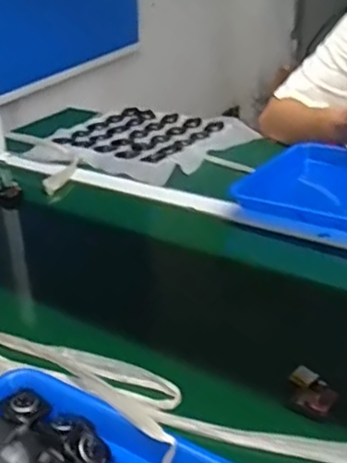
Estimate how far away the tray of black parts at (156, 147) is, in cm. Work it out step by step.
Opposite edges: (24, 156), (260, 136)
Real size ≈ 45.0 cm
Size in pixels = sqrt((260 - 24)^2 + (156 - 136)^2) = 237 px
Focal length ≈ 590 px
Depth = focal length * real size / size in pixels = 590 * 45.0 / 237 = 112.0 cm
